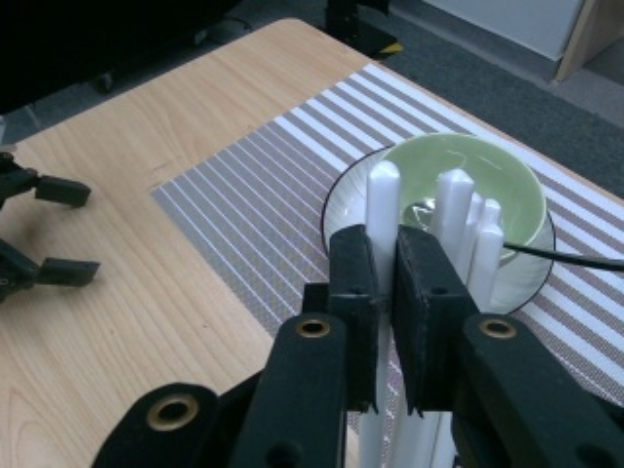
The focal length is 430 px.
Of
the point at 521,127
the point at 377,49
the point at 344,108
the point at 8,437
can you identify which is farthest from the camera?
the point at 377,49

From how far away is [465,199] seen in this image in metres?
0.099

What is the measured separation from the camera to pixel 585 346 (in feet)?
0.938

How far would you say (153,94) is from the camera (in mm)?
519

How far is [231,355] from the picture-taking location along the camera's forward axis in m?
0.313

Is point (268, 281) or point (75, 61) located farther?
point (75, 61)

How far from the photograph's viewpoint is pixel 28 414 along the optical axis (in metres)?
0.304

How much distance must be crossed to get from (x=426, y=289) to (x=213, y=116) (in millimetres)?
450

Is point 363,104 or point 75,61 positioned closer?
point 363,104

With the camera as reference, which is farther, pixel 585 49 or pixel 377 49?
pixel 377 49

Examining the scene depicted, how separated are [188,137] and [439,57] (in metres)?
1.326

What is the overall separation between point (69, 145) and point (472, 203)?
1.572 ft

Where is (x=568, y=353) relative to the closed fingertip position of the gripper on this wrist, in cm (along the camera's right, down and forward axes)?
(16.4, 7.8, 17.3)

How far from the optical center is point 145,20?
1430mm

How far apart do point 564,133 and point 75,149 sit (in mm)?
1278

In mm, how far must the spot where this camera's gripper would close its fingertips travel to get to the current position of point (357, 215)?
259

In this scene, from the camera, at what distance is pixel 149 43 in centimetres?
149.0

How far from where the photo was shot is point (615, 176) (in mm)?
1104

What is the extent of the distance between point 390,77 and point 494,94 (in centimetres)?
104.6

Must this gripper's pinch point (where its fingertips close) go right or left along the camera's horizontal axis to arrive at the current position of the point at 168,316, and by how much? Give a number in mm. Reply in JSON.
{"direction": "left", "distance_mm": 128}

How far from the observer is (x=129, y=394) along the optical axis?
1.000ft

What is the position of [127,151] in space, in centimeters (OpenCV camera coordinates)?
(-19.4, -8.8, 46.1)

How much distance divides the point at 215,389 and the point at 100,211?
0.217 m

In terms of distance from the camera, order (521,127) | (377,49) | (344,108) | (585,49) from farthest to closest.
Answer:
(377,49)
(585,49)
(521,127)
(344,108)

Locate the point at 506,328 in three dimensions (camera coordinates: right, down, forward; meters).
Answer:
(0.032, 0.016, 0.067)

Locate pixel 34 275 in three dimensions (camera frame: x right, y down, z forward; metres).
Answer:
(-0.199, 0.030, 0.318)

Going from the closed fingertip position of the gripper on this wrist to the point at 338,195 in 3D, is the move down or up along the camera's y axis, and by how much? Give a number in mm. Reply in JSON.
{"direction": "up", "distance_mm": 39}
